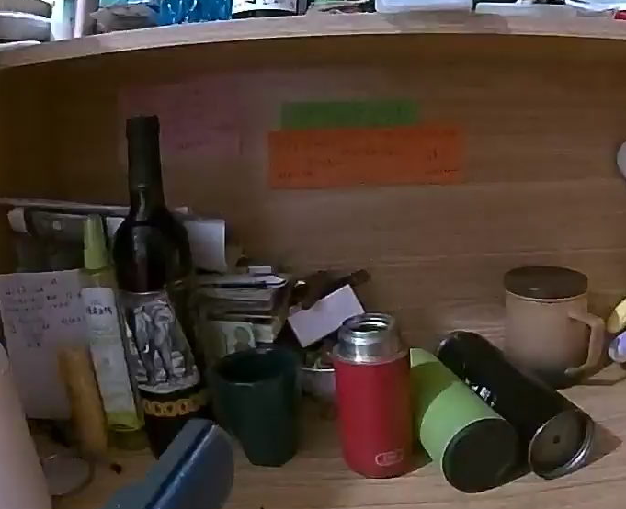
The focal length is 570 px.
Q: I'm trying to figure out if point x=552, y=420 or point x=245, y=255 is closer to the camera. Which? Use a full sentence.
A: Of point x=552, y=420 and point x=245, y=255, nearest the camera position is point x=552, y=420.
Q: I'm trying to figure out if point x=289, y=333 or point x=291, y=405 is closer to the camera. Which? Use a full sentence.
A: Of point x=289, y=333 and point x=291, y=405, nearest the camera position is point x=291, y=405.
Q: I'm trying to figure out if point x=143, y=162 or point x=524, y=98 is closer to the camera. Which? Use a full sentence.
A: Of point x=143, y=162 and point x=524, y=98, nearest the camera position is point x=143, y=162.
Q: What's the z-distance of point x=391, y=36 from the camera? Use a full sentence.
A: Seen from the camera, point x=391, y=36 lies at a depth of 37.5cm.
